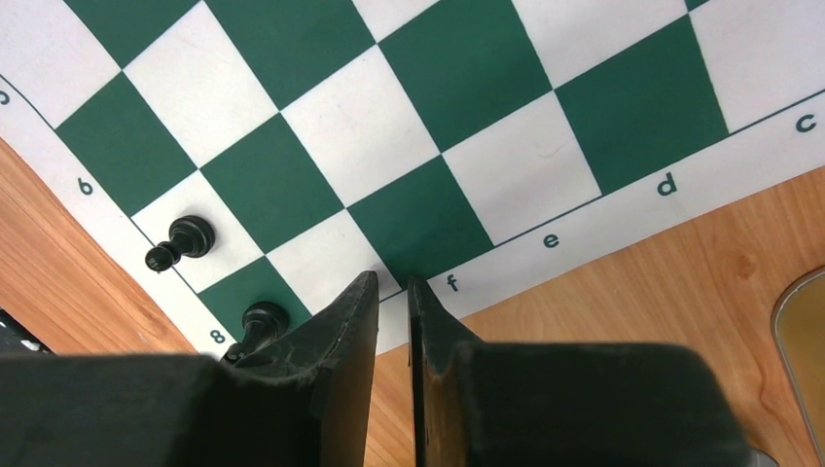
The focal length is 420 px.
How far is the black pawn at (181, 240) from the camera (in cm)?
13.4
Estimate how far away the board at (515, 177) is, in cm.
13.9
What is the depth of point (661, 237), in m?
0.134
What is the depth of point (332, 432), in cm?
7.1
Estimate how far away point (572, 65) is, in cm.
11.6
